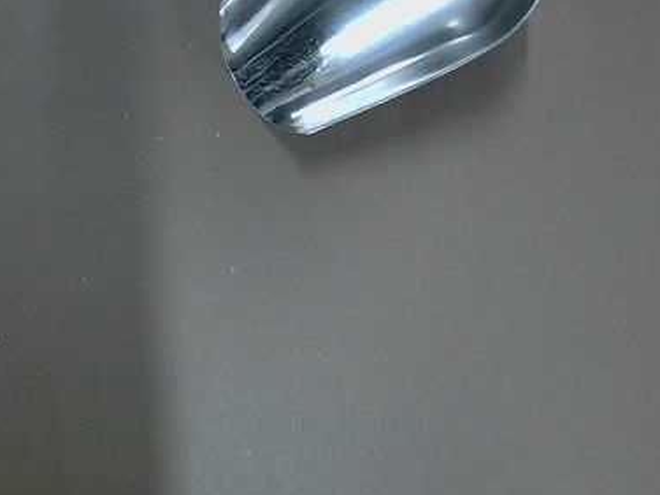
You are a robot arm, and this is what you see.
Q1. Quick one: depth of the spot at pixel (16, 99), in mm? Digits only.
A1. 367

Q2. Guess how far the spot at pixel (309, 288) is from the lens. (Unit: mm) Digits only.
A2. 385

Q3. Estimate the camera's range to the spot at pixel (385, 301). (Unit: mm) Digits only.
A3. 387

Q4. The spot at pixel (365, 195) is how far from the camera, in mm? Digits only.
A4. 382

